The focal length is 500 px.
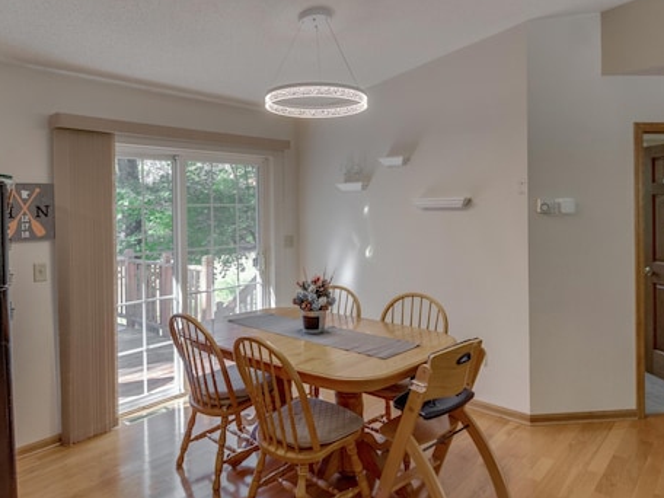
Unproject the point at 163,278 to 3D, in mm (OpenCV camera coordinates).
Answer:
(-1287, 229, 3849)

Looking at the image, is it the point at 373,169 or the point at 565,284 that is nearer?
the point at 565,284

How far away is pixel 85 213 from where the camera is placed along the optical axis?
10.6ft

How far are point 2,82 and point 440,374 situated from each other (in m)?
2.92

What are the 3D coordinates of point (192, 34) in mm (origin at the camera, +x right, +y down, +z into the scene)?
(-787, -1215, 2848)

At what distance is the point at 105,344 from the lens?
3353mm

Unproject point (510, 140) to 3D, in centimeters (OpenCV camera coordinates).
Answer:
(120, -73, 337)

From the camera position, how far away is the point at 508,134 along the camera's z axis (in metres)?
3.38

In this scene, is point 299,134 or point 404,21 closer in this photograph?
point 404,21

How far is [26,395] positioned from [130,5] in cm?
233

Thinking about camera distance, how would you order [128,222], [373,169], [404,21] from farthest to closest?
[373,169], [128,222], [404,21]

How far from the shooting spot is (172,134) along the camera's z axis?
3.66 meters

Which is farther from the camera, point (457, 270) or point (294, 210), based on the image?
point (294, 210)

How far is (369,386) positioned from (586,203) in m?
2.13

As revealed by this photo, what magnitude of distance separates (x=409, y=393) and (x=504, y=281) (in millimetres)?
1597

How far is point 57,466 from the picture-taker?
2.91 meters

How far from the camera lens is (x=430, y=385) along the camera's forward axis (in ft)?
6.82

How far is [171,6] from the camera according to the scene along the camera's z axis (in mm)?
2499

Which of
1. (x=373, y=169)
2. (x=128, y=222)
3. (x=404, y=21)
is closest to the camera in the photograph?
(x=404, y=21)

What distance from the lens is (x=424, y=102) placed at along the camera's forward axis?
3.89 m

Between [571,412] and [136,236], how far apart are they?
3.29m

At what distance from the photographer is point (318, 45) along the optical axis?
10.5 ft

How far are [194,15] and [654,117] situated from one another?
9.79 feet
